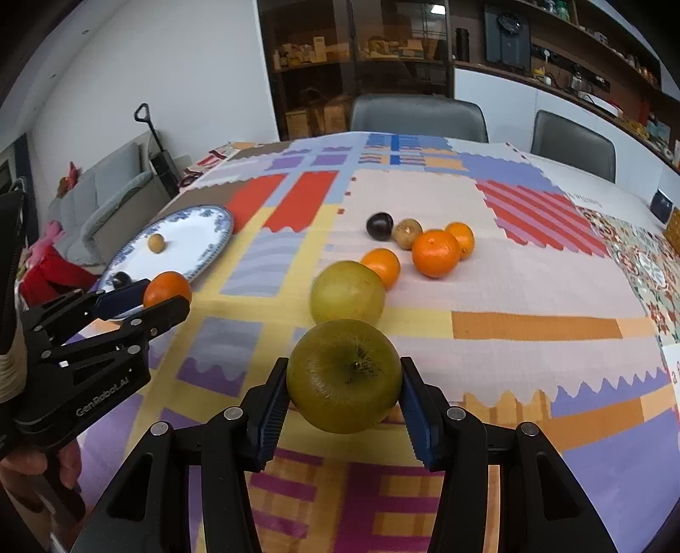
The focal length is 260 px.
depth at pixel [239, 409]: 7.3 centimetres.
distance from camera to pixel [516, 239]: 23.8 centimetres.
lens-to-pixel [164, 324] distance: 13.3 centimetres.
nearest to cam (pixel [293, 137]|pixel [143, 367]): Pixel [143, 367].
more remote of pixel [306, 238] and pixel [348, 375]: Pixel [306, 238].
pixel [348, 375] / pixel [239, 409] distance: 4.0 centimetres.
